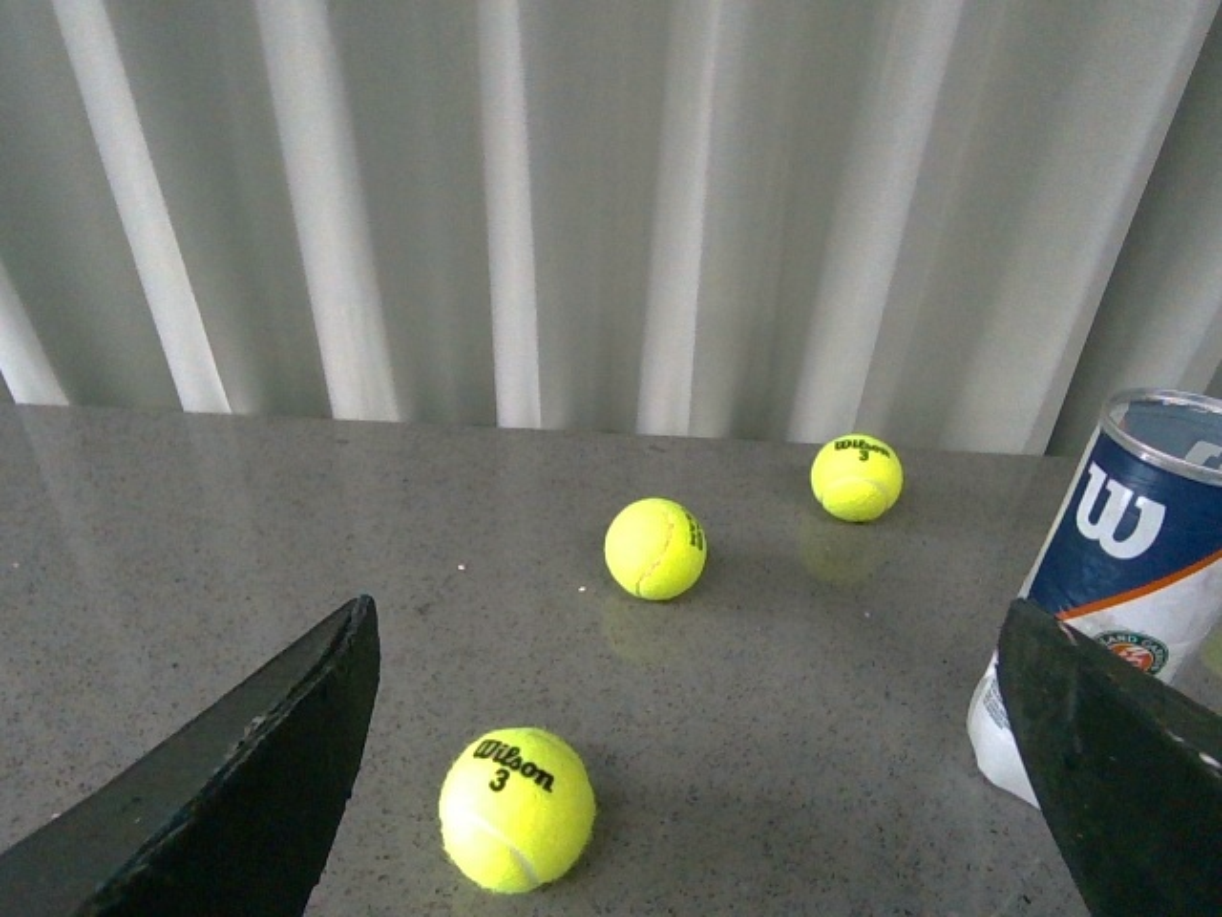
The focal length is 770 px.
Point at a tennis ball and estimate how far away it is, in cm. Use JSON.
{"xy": [516, 807], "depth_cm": 31.2}
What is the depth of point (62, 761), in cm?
38.2
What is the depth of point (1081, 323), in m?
0.639
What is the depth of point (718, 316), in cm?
64.9
